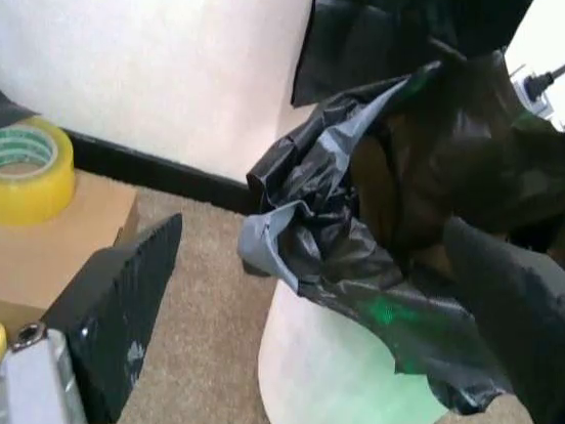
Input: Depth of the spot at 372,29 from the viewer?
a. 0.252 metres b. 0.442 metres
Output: b. 0.442 metres
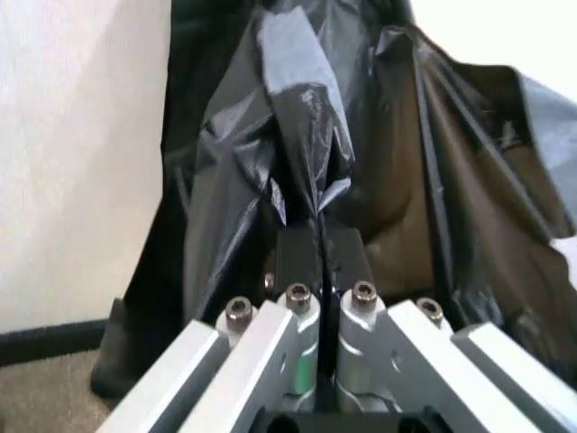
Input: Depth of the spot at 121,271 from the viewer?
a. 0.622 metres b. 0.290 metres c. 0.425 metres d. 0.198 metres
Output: c. 0.425 metres
